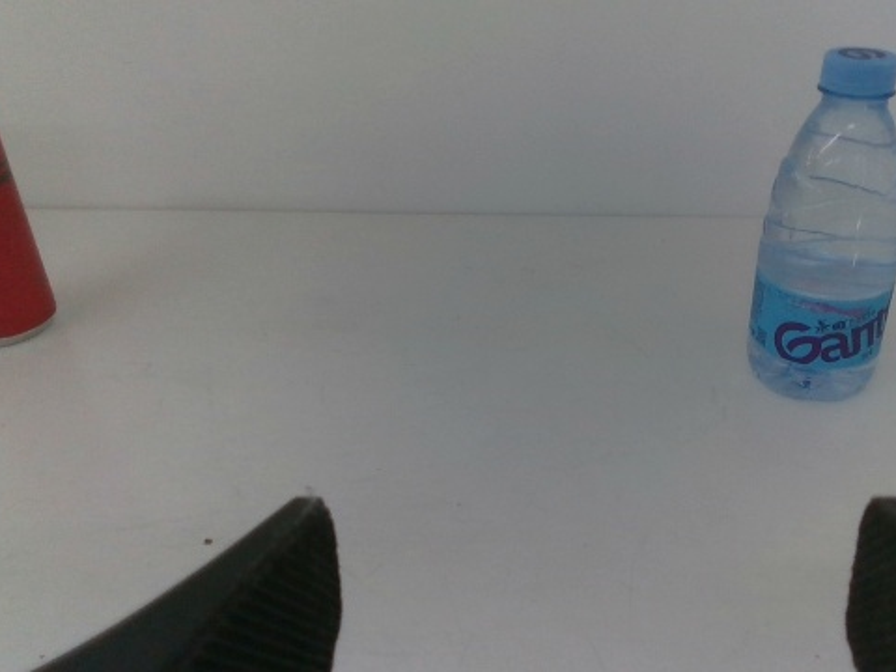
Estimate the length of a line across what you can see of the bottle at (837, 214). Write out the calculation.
Real size ~ 16.5 cm
Endpoints: (798, 396), (874, 49)
Size in pixels = sqrt((874 - 798)**2 + (396 - 49)**2) = 355 px
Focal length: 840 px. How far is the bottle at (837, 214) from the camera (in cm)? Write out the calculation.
Distance = focal length * real size / size in pixels = 840 * 16.5 / 355 = 39.0 cm
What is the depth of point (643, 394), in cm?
43.8
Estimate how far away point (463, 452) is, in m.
0.396
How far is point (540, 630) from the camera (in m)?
0.309
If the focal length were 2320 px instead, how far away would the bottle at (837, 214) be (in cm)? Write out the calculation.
Distance = focal length * real size / size in pixels = 2320 * 16.5 / 355 = 107.8 cm
